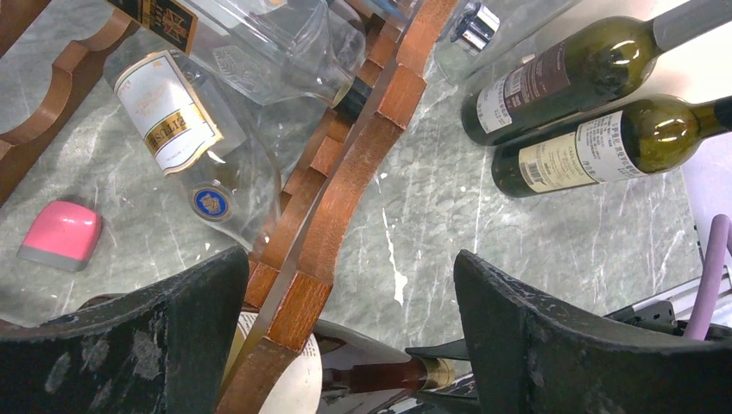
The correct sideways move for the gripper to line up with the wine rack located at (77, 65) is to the left.
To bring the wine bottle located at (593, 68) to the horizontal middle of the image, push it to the left.
